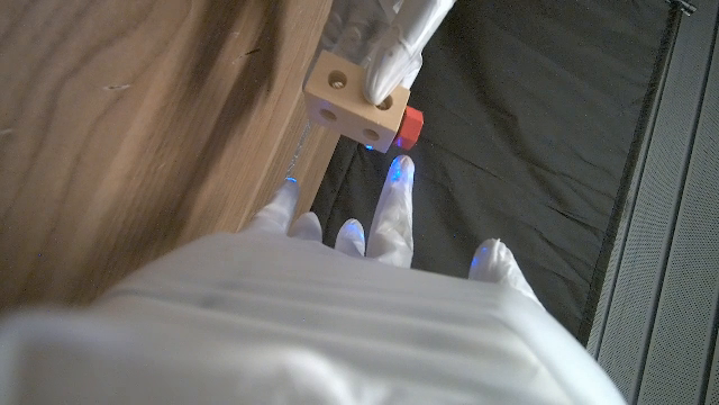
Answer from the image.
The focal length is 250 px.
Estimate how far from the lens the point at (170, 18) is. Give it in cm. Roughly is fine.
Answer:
Approx. 14 cm
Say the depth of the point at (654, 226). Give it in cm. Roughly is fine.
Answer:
Approx. 113 cm
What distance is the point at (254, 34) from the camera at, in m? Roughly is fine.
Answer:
Approx. 0.21 m
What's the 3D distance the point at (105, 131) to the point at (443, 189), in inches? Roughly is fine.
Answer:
Approx. 26 in
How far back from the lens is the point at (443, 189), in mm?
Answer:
Approx. 681 mm
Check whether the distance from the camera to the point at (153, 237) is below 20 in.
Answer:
Yes
